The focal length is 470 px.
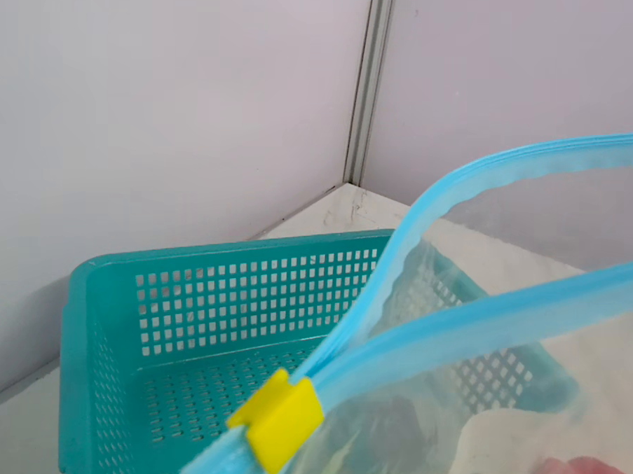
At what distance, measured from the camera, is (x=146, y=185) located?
1.655 feet

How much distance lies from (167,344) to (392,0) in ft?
2.139

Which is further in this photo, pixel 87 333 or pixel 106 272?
pixel 106 272

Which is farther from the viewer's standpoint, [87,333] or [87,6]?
[87,6]

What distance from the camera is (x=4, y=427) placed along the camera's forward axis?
378 millimetres

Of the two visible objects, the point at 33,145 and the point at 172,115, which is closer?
the point at 33,145

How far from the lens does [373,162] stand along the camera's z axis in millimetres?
919

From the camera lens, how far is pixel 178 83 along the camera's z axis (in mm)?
497

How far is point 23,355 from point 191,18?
0.343 meters

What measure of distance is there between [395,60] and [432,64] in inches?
2.63

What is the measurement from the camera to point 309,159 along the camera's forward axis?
794mm

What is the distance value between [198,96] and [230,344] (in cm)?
25.3

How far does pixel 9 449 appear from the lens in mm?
362

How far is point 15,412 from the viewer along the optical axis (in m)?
0.391

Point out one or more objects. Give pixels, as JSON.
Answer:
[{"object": "yellow slider", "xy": [278, 421]}]

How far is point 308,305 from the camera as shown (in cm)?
50.1

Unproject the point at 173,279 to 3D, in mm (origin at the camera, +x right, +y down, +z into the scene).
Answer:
(-131, 37, 433)

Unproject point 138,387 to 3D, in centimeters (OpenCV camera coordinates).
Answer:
(-16.1, 12.9, 42.4)
